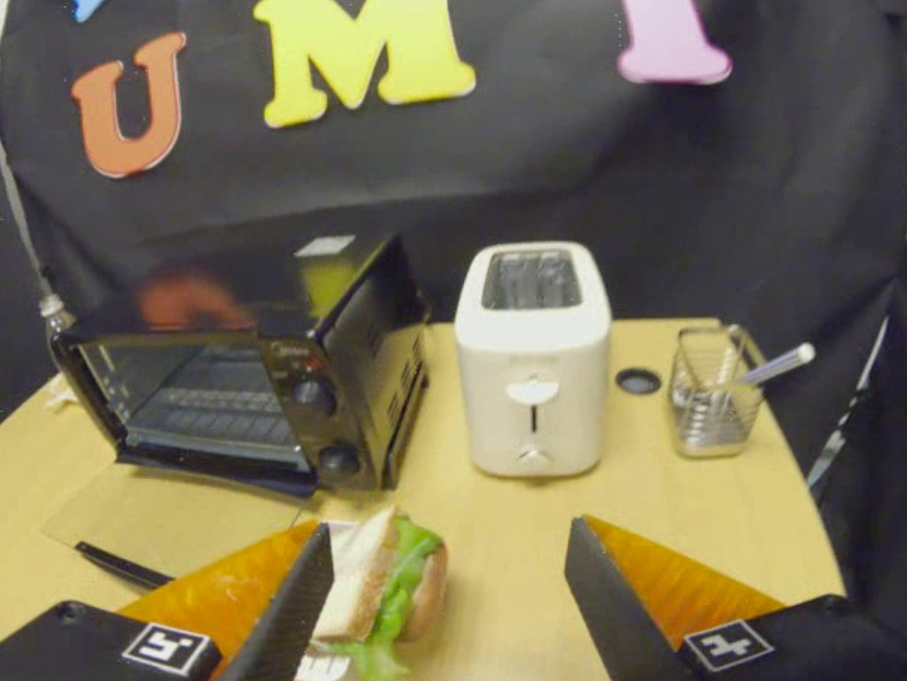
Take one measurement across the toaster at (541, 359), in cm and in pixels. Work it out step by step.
Real size: about 12.3 cm
Opposite edges: (458, 359), (608, 359)
Apparent size = 608 - 458 = 150 px
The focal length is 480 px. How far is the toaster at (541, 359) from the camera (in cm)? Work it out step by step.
Depth = focal length * real size / apparent size = 480 * 12.3 / 150 = 39.4 cm
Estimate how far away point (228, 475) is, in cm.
43.5
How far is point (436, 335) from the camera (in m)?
0.728
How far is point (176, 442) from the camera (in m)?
0.477
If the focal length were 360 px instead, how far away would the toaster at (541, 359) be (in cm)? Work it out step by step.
Depth = focal length * real size / apparent size = 360 * 12.3 / 150 = 29.5 cm
